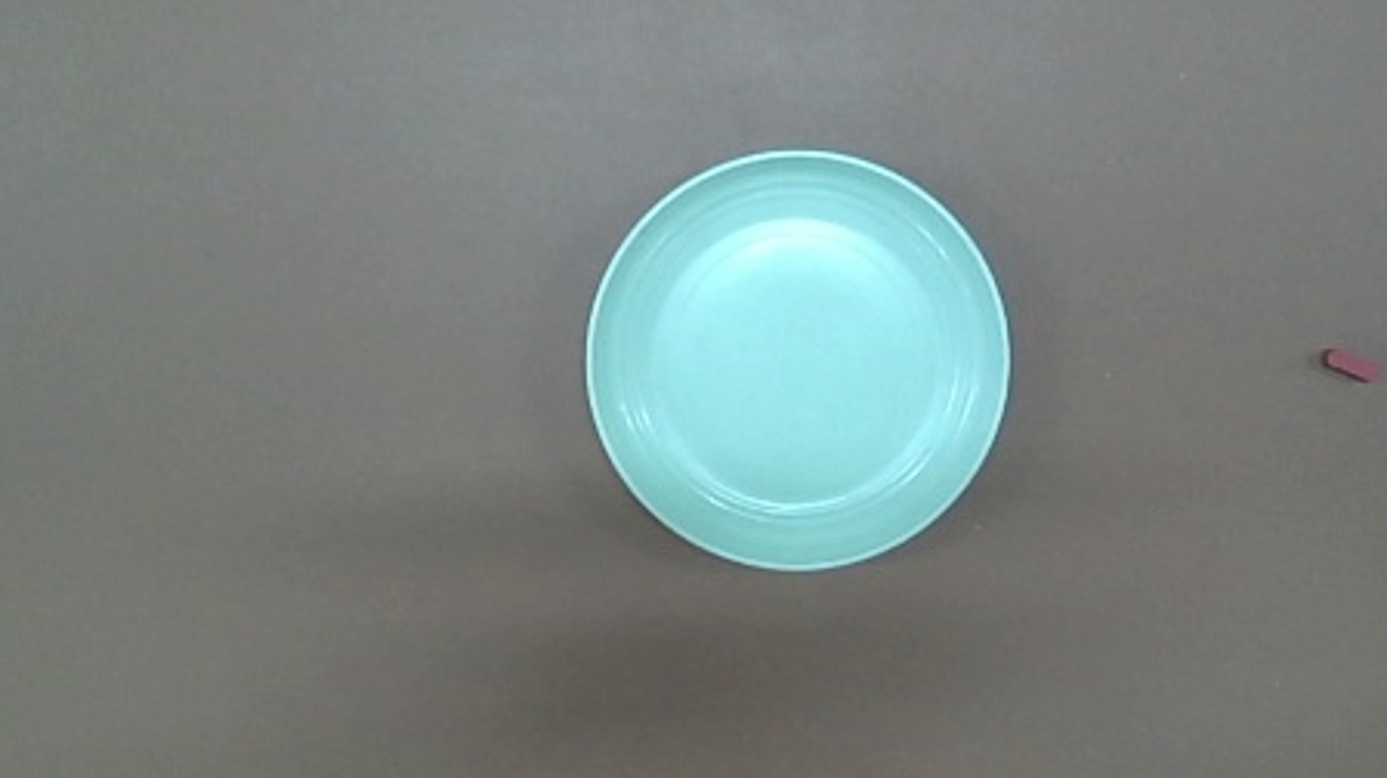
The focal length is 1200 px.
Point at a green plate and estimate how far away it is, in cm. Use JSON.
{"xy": [801, 338], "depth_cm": 57.8}
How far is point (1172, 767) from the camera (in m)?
0.617
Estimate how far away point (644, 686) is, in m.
0.606
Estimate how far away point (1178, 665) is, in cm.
61.0
